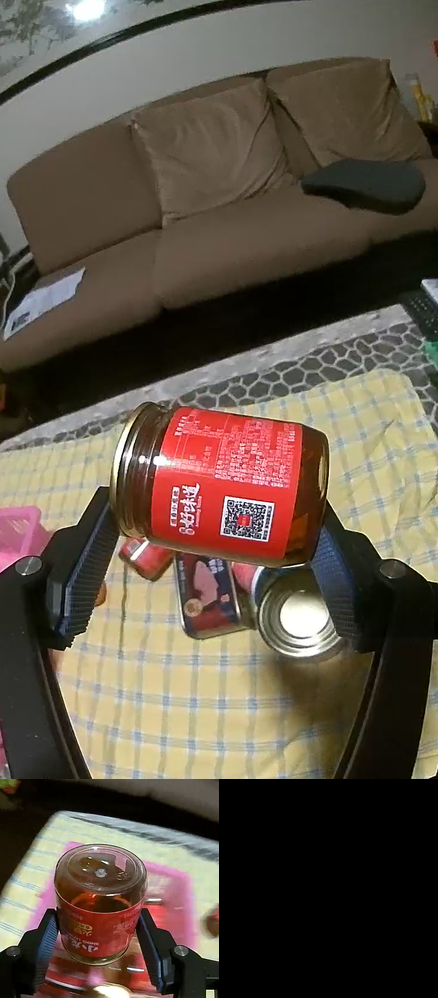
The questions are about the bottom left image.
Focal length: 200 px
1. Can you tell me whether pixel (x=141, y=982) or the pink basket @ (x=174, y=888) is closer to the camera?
pixel (x=141, y=982)
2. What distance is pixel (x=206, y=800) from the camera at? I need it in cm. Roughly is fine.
roughly 88 centimetres
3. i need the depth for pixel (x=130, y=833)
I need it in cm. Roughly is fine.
roughly 49 centimetres
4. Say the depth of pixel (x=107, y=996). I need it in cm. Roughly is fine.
roughly 20 centimetres
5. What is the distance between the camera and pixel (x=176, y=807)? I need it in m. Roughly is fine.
roughly 0.90 metres
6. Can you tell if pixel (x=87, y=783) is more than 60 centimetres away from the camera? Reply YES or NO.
YES
